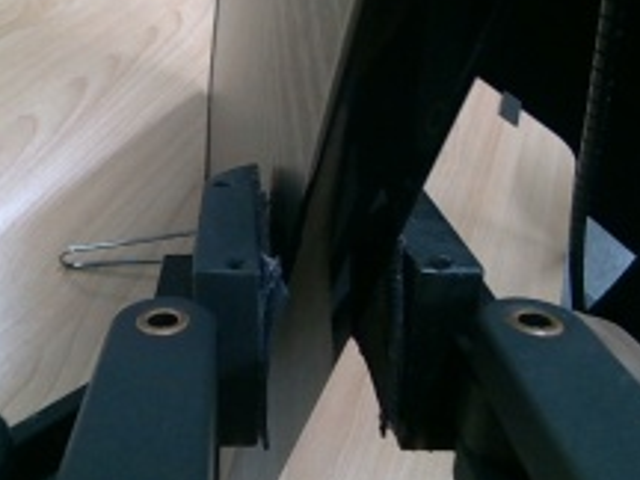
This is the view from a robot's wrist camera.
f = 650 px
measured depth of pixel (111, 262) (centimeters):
31
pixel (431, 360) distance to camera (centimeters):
9
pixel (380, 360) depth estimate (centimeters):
9
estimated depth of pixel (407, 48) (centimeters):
7
